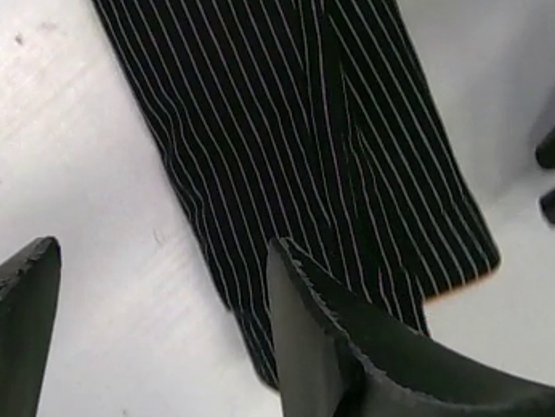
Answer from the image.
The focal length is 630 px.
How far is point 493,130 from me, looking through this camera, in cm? The camera is 25.7 centimeters from point 493,130.
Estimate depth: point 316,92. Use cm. Roughly 23.9 centimeters from the viewpoint.
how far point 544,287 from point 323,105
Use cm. Somewhere around 12.4 centimeters.
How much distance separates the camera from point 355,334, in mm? Roughly 92 millimeters.
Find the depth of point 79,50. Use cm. About 22.2 centimeters.
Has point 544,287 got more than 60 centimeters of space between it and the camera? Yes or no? no
